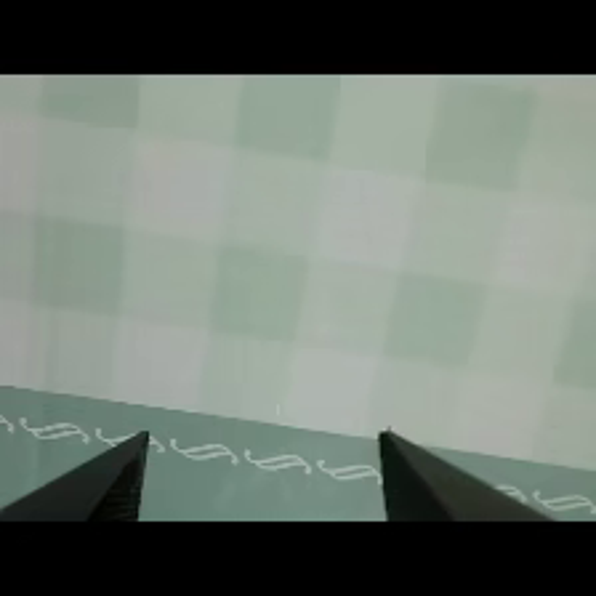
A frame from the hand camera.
Taking depth into account, what's the distance between the point at x=413, y=94 and the point at x=27, y=461? Answer in centimeters. Answer in JSON.
Answer: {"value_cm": 23.9}
Depth to the point at x=413, y=94, please. Answer in centimeters. Answer in JSON.
Answer: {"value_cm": 25.1}
Kindly provide the distance between the point at x=216, y=184 and the point at x=320, y=275. Answer in centimeters. Answer in JSON.
Answer: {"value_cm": 6.0}
